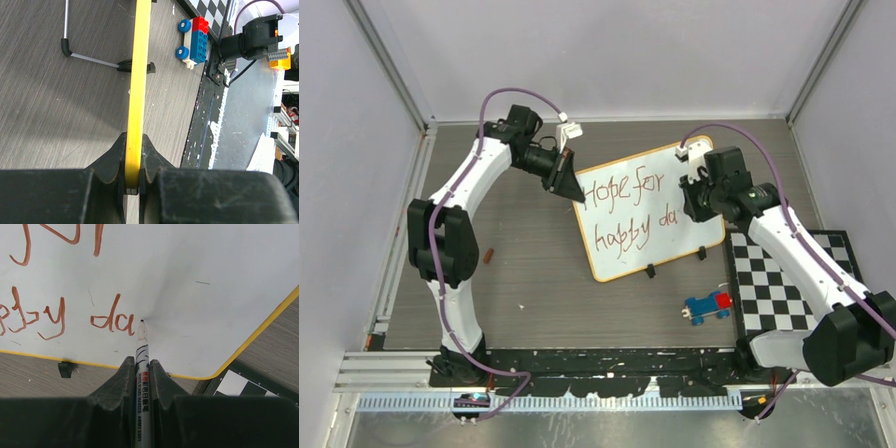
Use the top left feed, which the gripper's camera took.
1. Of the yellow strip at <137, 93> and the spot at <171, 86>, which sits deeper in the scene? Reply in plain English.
Given the yellow strip at <137, 93> and the spot at <171, 86>, the farther one from the lens is the spot at <171, 86>.
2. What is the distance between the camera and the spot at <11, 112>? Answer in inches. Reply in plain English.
The range from the camera to the spot at <11, 112> is 9.5 in.
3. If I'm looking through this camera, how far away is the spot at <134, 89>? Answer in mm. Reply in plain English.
The range from the camera to the spot at <134, 89> is 90 mm.
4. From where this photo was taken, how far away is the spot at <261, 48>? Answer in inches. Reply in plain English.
In camera coordinates, the spot at <261, 48> has a depth of 19.0 in.
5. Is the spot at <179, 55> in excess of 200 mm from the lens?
Yep
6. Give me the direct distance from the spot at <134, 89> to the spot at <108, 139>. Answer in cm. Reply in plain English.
Straight-line distance, the spot at <134, 89> to the spot at <108, 139>: 25.9 cm.
